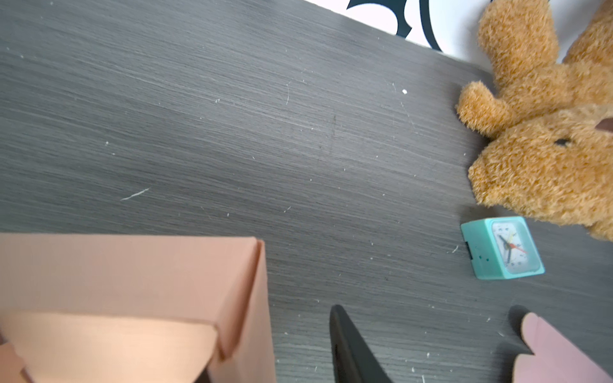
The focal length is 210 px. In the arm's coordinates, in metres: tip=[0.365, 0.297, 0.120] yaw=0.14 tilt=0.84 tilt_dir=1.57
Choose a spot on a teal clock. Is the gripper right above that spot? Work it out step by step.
Teal clock: at (503, 250)
Where the gripper would land: (272, 298)
Offset right in the image ≈ 0.242 m
Offset up in the image ≈ 0.041 m
Image right, in the arm's axes = (cos(yaw), sin(yaw)) = (cos(0.14), sin(0.14)) = (0.990, 0.140)
Image up, in the arm's axes = (-sin(yaw), cos(yaw)) = (-0.140, 0.990)
Move = offset right * image right + offset up * image up = 0.242 * (0.990, 0.140) + 0.041 * (-0.140, 0.990) = (0.234, 0.074) m
Target = tip + move = (0.365, 0.297) + (0.234, 0.074) = (0.599, 0.371) m
Distance to move = sqrt(0.234^2 + 0.074^2) = 0.245 m
Lined up (within 0.02 m)? 0.245 >= 0.02, so no
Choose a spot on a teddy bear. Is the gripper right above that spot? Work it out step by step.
Teddy bear: at (541, 172)
Where the gripper would land: (272, 298)
Offset right in the image ≈ 0.282 m
Offset up in the image ≈ 0.115 m
Image right, in the arm's axes = (cos(yaw), sin(yaw)) = (cos(0.14), sin(0.14)) = (0.990, 0.140)
Image up, in the arm's axes = (-sin(yaw), cos(yaw)) = (-0.140, 0.990)
Move = offset right * image right + offset up * image up = 0.282 * (0.990, 0.140) + 0.115 * (-0.140, 0.990) = (0.263, 0.153) m
Target = tip + move = (0.365, 0.297) + (0.263, 0.153) = (0.628, 0.450) m
Distance to move = sqrt(0.263^2 + 0.153^2) = 0.304 m
Lined up (within 0.02 m)? 0.304 >= 0.02, so no
